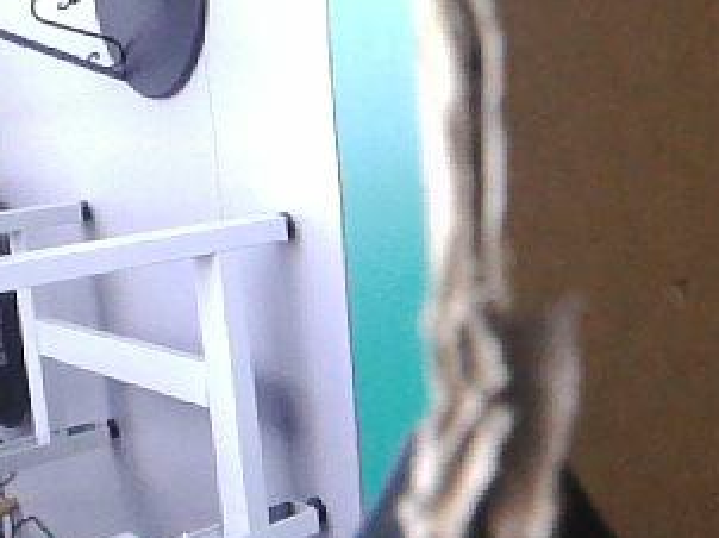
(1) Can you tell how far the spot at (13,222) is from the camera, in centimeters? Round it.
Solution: 305 cm
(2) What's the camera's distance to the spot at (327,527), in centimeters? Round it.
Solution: 235 cm
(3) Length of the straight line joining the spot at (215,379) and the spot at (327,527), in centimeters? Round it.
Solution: 36 cm
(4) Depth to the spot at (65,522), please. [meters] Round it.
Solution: 3.43 m
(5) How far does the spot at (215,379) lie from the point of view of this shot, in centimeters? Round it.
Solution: 231 cm
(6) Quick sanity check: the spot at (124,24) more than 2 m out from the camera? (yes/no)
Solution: yes
